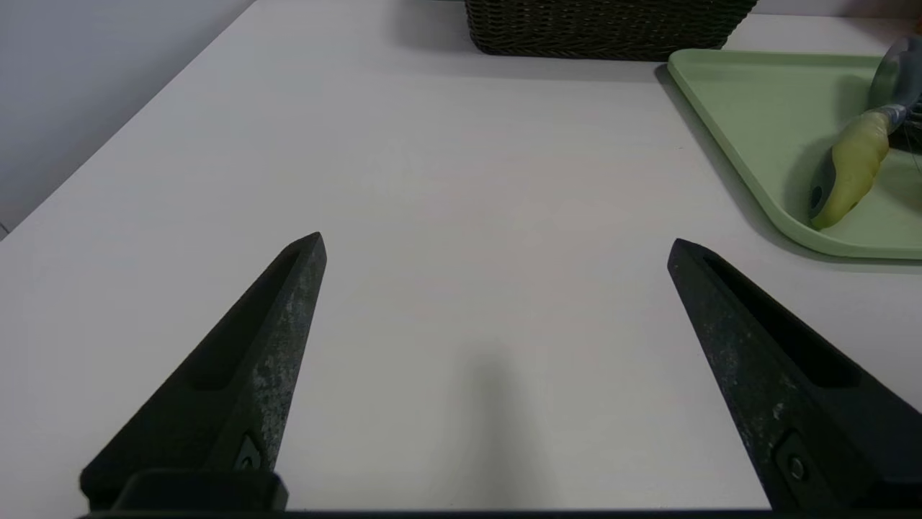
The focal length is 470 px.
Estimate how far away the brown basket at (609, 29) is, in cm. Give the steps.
True size ≈ 23.2 cm
Edge pixels: (470, 30), (732, 30)
Size in the image = 732 − 470 = 262 px
Distance = focal length × true size / size in the image = 470 × 23.2 / 262 = 41.6 cm
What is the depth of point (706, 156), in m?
0.318
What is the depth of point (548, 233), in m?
0.258
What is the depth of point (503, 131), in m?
0.334
